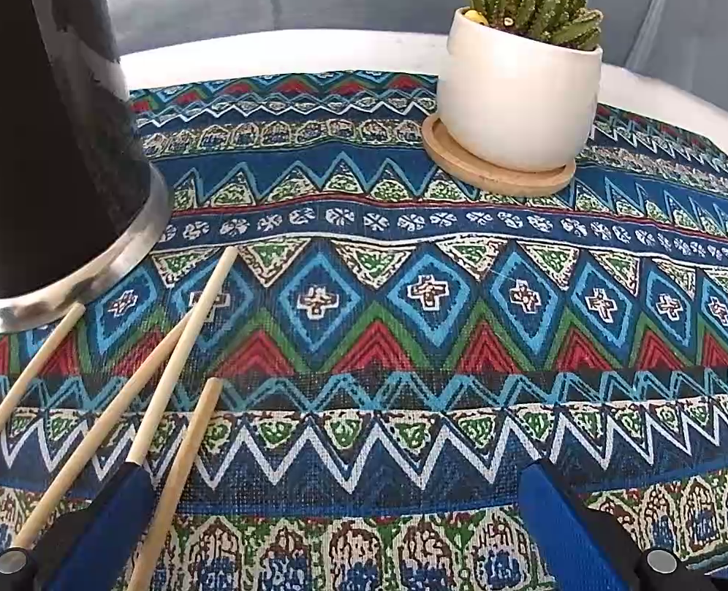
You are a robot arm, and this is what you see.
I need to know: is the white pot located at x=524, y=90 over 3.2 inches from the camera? Yes.
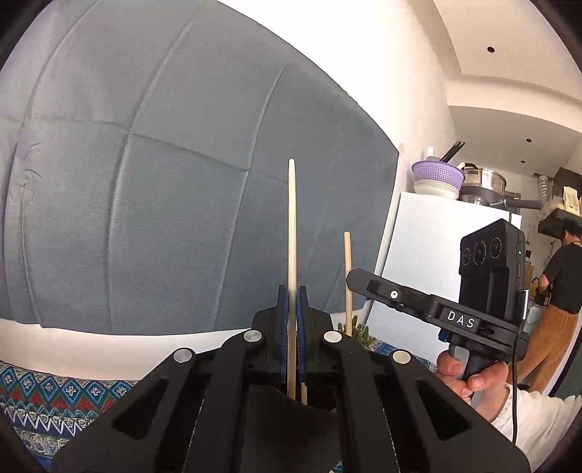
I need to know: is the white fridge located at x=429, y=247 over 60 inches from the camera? No.
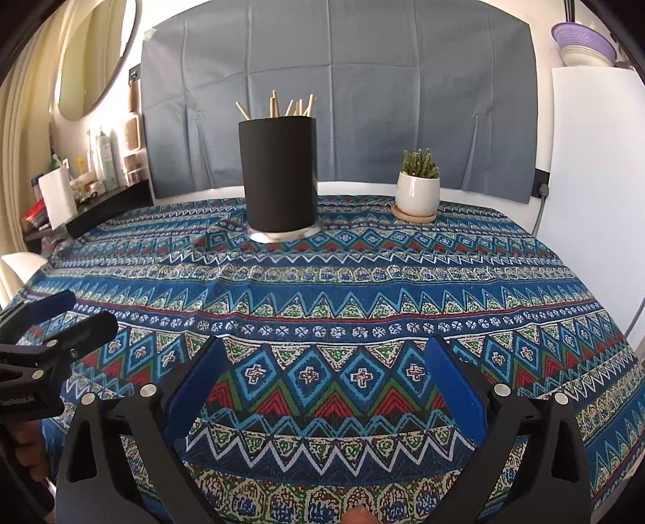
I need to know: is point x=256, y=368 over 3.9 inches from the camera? Yes.
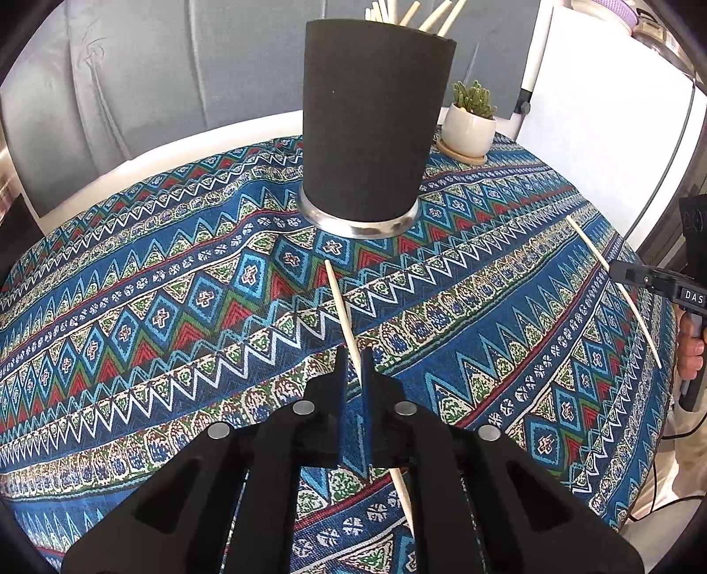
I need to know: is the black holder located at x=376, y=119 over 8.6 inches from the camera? No.
